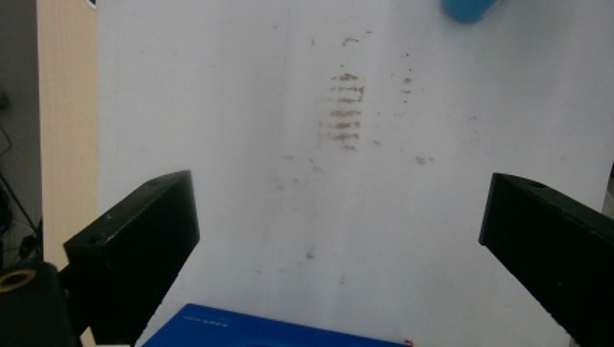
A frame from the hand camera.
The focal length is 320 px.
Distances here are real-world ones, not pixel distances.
Give me the direct distance from point (582, 74) to point (34, 78).
1.536 metres.

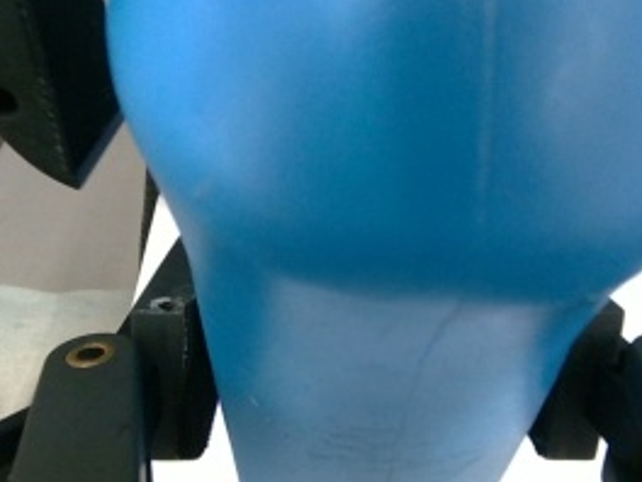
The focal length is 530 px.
Give me the direct distance from point (631, 322) to point (224, 86).
0.341 metres.

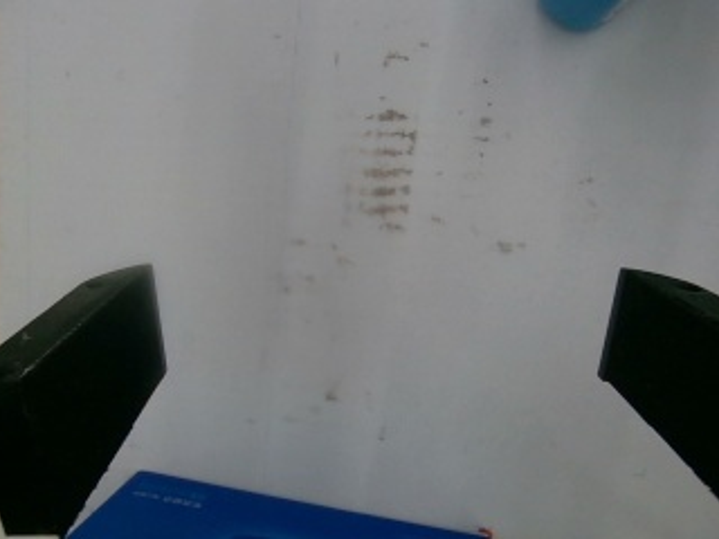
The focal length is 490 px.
Give me the direct distance from point (472, 286) to point (66, 378).
0.260 metres.

